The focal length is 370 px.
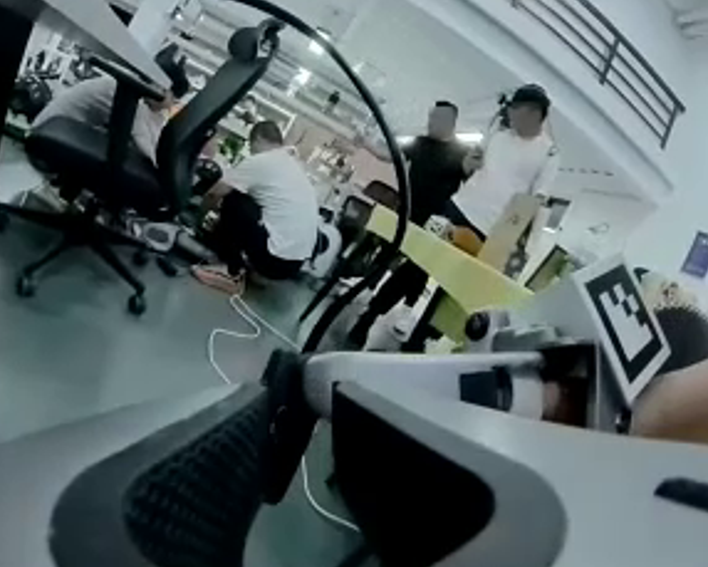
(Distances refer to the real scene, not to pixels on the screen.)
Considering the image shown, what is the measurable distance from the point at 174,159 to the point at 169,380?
0.692 metres

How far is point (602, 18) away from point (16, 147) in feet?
17.367

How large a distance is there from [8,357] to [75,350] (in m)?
0.191

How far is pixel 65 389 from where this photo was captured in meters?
0.745

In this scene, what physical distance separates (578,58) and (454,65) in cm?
132.6

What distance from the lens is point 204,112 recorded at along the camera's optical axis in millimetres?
1070

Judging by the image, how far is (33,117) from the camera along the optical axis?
1653 millimetres

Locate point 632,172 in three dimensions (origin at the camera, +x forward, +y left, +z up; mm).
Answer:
(3575, -3077, 1066)

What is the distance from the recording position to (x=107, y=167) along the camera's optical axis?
908 millimetres

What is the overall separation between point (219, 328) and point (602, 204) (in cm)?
506.0

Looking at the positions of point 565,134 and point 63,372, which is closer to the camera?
point 63,372

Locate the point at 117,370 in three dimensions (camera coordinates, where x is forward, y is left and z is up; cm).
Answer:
(92.2, 63.9, -26.5)

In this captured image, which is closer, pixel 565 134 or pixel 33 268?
pixel 33 268

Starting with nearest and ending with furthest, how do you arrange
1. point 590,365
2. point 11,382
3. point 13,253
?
1. point 590,365
2. point 11,382
3. point 13,253

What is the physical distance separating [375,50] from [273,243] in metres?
3.493

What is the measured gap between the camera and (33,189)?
52.81 inches

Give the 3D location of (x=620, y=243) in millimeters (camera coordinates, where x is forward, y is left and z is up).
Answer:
(4148, -3219, 354)

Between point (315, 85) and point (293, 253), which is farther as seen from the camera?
point (315, 85)

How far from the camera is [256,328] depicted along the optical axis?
1.637 meters

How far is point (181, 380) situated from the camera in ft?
3.481

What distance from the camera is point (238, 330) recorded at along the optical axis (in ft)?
5.054

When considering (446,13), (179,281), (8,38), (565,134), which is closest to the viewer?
(8,38)

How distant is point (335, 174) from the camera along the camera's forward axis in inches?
126.44
